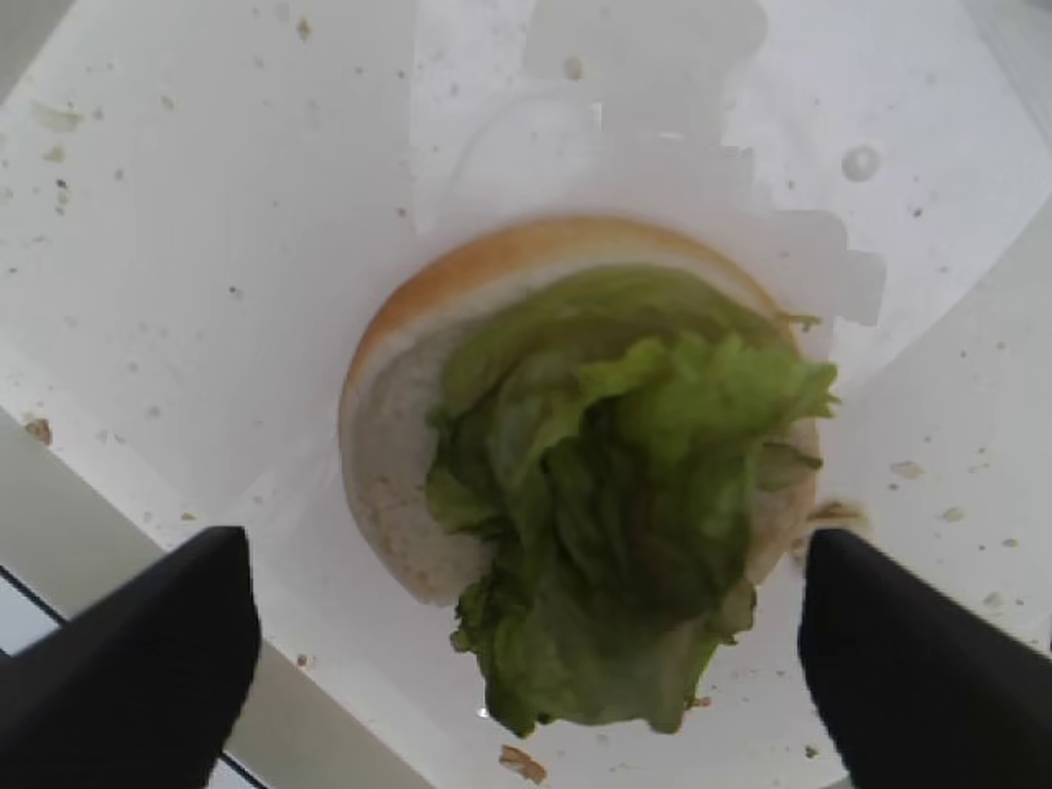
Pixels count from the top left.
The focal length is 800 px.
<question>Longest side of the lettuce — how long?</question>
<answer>Probably 8.4 centimetres.</answer>
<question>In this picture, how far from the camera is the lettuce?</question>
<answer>I'd estimate 11.6 centimetres.</answer>
